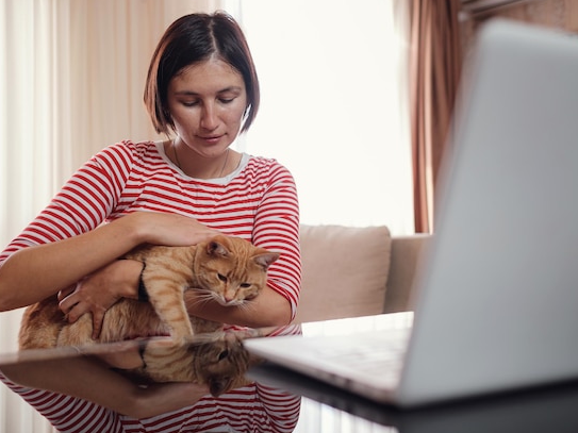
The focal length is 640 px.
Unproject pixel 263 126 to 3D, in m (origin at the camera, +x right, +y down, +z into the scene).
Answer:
(-0.13, -0.46, 3.29)

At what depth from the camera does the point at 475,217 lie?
39cm

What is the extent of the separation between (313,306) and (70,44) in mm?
1566

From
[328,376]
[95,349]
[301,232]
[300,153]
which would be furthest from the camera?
[300,153]

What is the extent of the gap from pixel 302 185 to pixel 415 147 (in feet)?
2.98

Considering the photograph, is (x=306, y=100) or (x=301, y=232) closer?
(x=301, y=232)

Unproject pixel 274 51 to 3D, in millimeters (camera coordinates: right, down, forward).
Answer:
(-77, -853, 3325)

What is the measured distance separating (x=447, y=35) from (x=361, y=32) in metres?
0.70

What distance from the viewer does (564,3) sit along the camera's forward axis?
380cm

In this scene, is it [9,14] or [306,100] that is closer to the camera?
[9,14]

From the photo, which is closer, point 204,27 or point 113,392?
point 113,392

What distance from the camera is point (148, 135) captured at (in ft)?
9.45

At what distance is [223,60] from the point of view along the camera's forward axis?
4.51 feet

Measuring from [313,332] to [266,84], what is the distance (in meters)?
2.57

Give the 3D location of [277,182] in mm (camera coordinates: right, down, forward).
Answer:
(-28, -80, 1511)

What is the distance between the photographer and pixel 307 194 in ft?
11.2

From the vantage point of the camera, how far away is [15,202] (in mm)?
2640

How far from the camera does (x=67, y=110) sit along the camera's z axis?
2743 millimetres

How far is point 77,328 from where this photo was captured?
113cm

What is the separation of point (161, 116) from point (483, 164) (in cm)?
115

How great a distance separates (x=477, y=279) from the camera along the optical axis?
403 millimetres

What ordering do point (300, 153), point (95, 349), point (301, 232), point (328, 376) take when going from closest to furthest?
point (328, 376) < point (95, 349) < point (301, 232) < point (300, 153)

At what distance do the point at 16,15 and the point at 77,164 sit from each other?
0.65 meters
